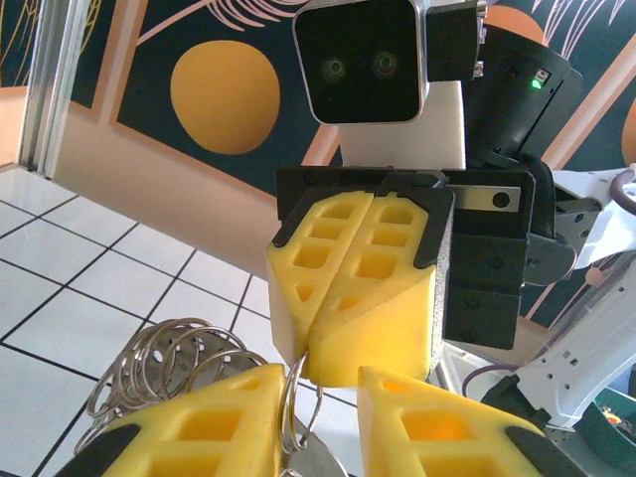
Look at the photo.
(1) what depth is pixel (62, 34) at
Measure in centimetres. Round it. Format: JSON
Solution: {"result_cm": 57}
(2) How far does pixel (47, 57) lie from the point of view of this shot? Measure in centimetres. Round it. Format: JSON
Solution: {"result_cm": 58}
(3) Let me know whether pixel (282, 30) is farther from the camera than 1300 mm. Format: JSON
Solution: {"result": false}
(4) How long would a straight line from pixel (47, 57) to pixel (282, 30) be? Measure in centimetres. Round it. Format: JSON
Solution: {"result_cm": 36}
